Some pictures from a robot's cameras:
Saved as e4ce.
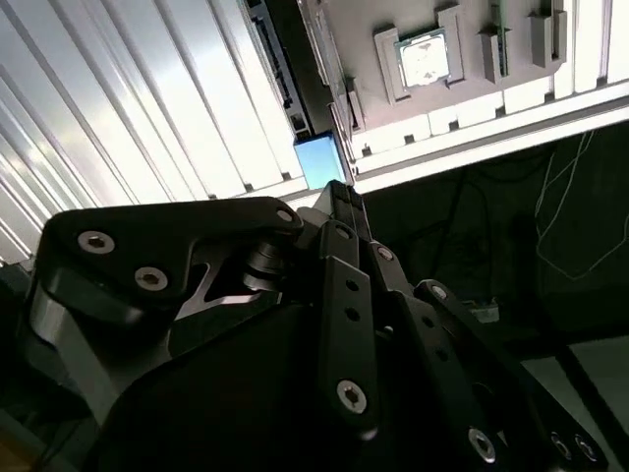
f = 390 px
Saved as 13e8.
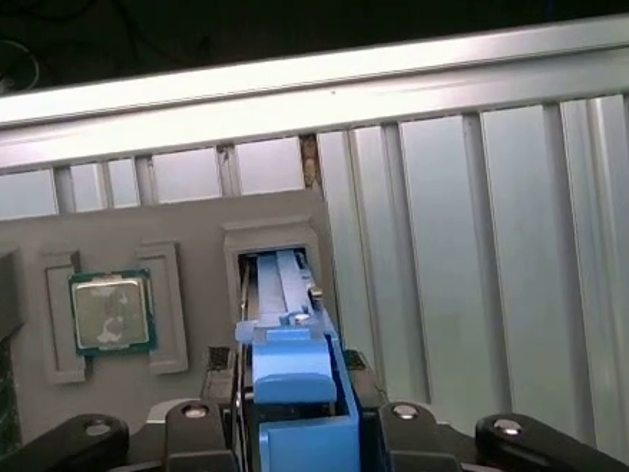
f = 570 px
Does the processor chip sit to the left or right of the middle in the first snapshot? Right
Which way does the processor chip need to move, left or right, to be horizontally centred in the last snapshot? Right
